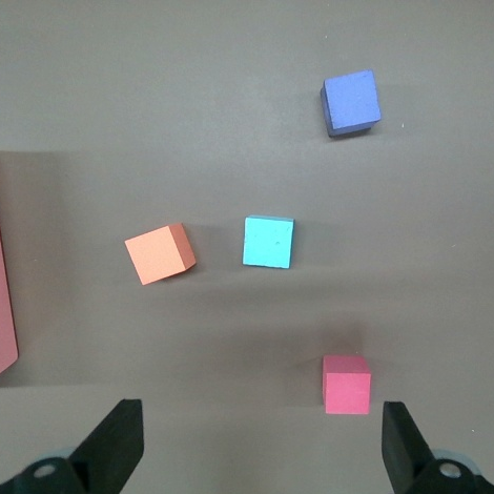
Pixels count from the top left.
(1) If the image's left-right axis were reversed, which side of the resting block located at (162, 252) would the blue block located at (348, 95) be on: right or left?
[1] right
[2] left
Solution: [2]
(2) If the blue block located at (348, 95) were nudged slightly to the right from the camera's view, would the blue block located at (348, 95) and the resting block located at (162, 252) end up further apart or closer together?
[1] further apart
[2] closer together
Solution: [1]
